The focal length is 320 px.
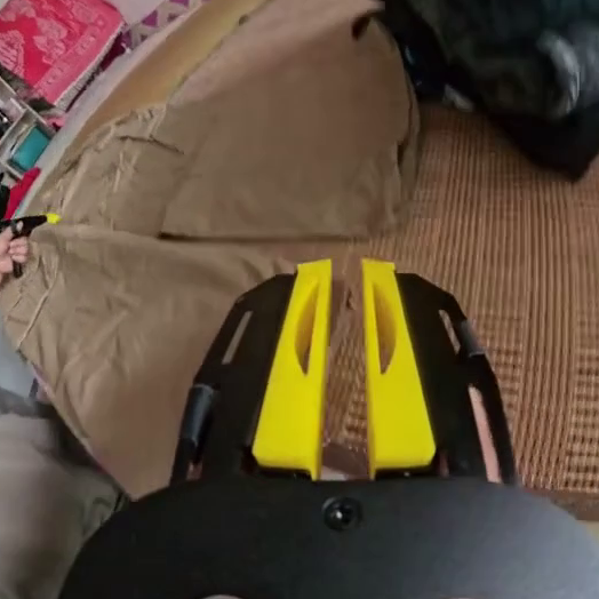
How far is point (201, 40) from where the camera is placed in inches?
38.06

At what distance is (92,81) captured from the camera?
89.61 inches

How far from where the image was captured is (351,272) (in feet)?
0.972

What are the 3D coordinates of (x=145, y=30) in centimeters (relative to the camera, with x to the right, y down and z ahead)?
(-151.9, -234.3, 216.4)

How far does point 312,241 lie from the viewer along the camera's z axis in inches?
13.21

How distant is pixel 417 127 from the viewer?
1.033 feet

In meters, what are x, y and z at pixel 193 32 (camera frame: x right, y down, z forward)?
(-0.542, -1.189, 1.150)

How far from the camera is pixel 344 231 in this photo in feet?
1.035

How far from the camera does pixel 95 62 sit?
2.154 metres

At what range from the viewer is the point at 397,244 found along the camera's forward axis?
286mm

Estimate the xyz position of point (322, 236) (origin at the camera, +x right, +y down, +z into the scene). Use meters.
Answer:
(0.023, -0.065, 0.329)

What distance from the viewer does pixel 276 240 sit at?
36.3 cm
